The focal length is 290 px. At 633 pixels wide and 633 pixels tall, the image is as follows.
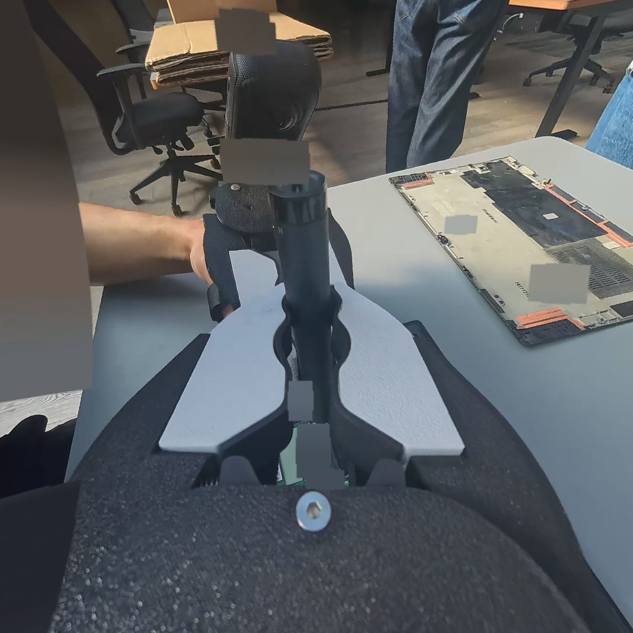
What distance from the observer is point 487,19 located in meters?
0.942

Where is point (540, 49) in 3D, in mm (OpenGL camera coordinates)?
(2752, 3285, -3524)

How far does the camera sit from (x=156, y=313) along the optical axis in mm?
327

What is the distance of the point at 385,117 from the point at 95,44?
3924mm

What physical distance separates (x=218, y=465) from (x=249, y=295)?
112mm

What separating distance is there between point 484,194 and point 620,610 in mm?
427

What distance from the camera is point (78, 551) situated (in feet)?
0.159

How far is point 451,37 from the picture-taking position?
0.986 meters

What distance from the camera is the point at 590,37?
5.263ft

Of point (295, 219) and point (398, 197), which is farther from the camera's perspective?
point (398, 197)

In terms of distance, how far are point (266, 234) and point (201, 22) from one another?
2.077 m

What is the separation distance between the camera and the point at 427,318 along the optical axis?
0.980 feet

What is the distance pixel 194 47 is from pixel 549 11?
1.831 meters

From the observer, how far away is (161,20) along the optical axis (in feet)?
6.723

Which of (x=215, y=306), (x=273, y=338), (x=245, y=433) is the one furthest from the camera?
(x=215, y=306)

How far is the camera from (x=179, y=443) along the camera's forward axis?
64 millimetres

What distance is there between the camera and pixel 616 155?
587 millimetres

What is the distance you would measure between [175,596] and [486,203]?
48.8 cm

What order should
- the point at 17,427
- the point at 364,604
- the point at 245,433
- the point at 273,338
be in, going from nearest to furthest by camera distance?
the point at 364,604
the point at 245,433
the point at 273,338
the point at 17,427

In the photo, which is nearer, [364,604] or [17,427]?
[364,604]

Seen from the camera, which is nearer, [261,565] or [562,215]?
[261,565]

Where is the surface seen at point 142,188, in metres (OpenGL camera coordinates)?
(-1.129, 0.836, -1.867)

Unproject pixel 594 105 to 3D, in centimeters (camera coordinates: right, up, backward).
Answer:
(232.2, 177.0, -242.2)
